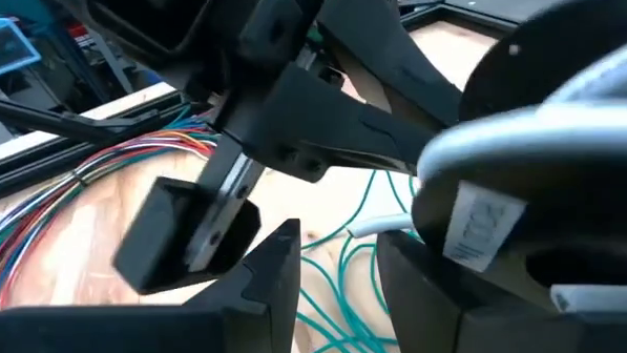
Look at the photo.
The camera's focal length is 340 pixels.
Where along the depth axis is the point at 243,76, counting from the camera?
109 mm
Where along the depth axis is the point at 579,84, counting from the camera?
53 mm
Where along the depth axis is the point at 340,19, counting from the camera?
101 mm
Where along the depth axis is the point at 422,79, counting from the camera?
105 mm
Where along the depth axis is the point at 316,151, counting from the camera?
110 mm
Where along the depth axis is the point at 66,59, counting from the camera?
2004 mm
